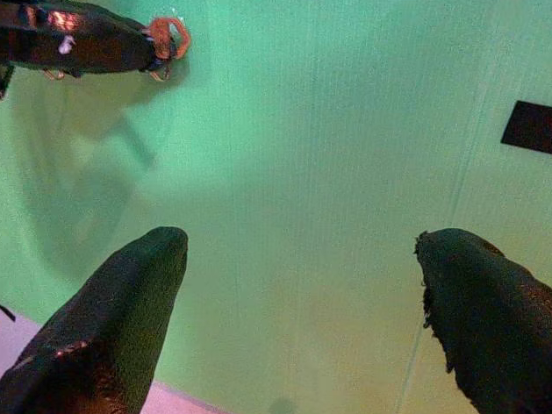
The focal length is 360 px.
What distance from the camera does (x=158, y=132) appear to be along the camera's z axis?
0.22m

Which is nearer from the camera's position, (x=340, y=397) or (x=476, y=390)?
(x=476, y=390)

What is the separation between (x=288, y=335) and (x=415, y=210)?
0.13m

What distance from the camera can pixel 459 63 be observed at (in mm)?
149

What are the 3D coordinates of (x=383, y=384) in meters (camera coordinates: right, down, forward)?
(0.072, 0.119, 0.238)

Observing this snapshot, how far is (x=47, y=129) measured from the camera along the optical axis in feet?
0.86

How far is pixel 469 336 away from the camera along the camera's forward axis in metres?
0.08

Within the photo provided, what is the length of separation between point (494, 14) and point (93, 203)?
277 mm

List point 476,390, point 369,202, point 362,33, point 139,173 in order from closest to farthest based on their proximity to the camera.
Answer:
point 476,390
point 362,33
point 369,202
point 139,173

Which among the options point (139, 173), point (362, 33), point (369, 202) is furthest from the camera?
point (139, 173)

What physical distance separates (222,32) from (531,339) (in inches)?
7.11

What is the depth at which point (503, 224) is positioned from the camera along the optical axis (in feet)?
0.55

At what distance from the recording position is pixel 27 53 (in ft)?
0.49

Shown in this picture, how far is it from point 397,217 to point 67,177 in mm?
247

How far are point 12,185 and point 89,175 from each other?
10.3 centimetres

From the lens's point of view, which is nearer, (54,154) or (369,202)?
(369,202)

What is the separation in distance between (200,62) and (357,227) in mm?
126

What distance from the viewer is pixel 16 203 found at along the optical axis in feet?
1.05

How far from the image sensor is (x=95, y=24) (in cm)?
15.3

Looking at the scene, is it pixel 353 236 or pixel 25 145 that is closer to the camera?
pixel 353 236

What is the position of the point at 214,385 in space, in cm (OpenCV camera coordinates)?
(-5.5, 16.0, 31.9)

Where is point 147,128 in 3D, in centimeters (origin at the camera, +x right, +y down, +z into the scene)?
(-8.2, -5.0, 22.6)

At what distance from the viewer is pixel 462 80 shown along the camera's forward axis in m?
0.15
